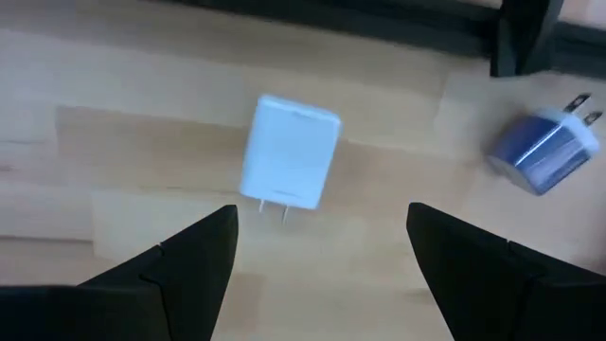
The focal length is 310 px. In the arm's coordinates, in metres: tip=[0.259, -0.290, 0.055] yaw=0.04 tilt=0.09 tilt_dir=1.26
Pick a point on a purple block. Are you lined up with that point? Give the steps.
Purple block: pixel (547, 151)
Spot straight below the gripper: (322, 188)
Offset right in the image ≈ 0.107 m
Offset up in the image ≈ 0.016 m
Image right, in the arm's axes = (cos(yaw), sin(yaw)) = (cos(0.04), sin(0.04)) = (0.999, 0.040)
Image up, in the arm's axes = (-sin(yaw), cos(yaw)) = (-0.040, 0.999)
Move = offset right * image right + offset up * image up = 0.107 * (0.999, 0.040) + 0.016 * (-0.040, 0.999) = (0.106, 0.020) m
Goal = tip + move = (0.259, -0.290) + (0.106, 0.020) = (0.365, -0.270) m
Distance to move = sqrt(0.106^2 + 0.020^2) = 0.108 m
Lined up (within 0.02 m)? 0.108 >= 0.02, so no
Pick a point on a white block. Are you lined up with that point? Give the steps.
White block: pixel (288, 166)
Spot straight below the gripper: (322, 188)
Offset right in the image ≈ -0.016 m
Offset up in the image ≈ 0.011 m
Image right, in the arm's axes = (cos(yaw), sin(yaw)) = (cos(0.04), sin(0.04)) = (0.999, 0.040)
Image up, in the arm's axes = (-sin(yaw), cos(yaw)) = (-0.040, 0.999)
Move = offset right * image right + offset up * image up = -0.016 * (0.999, 0.040) + 0.011 * (-0.040, 0.999) = (-0.016, 0.010) m
Goal = tip + move = (0.259, -0.290) + (-0.016, 0.010) = (0.243, -0.280) m
Distance to move = sqrt((-0.016)^2 + 0.010^2) = 0.019 m
Lined up (within 0.02 m)? 0.019 < 0.02, so yes
